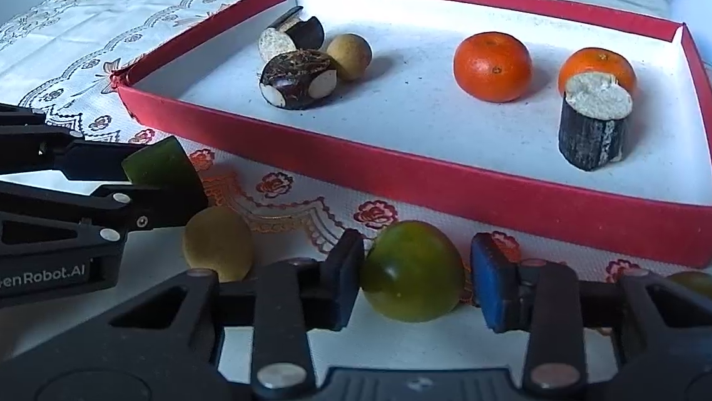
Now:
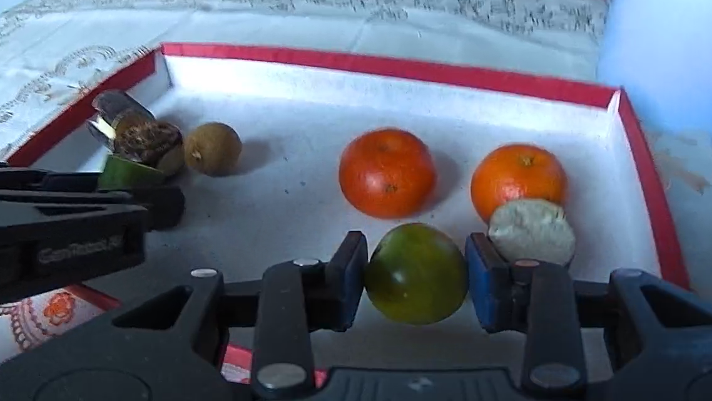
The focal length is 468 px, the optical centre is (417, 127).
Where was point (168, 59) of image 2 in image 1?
out of view
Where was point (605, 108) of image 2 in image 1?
[670, 40]
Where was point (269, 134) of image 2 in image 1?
[390, 48]
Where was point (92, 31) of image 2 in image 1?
out of view
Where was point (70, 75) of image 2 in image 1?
[196, 8]
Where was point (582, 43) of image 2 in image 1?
[657, 3]
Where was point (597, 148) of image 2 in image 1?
[663, 74]
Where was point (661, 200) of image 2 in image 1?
[709, 94]
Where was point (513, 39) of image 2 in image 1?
out of view
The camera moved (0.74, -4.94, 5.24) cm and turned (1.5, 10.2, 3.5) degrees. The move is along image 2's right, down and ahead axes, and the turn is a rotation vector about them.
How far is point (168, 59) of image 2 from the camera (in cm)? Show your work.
Match in image 1: out of view, so can't triangulate
Depth: about 29.8 cm
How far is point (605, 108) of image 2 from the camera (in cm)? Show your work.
Match in image 1: (670, 40)
Lens distortion: too large to triangulate
Depth: about 25.6 cm
